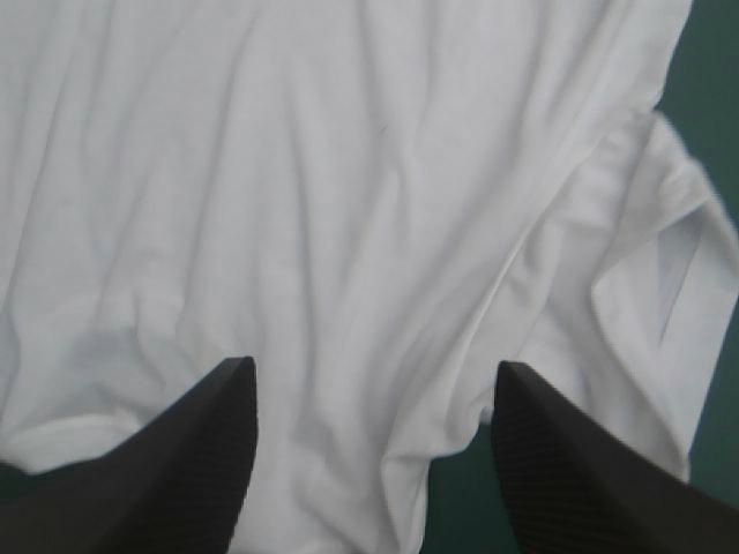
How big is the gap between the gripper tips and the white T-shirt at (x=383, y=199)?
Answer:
19.2 cm.
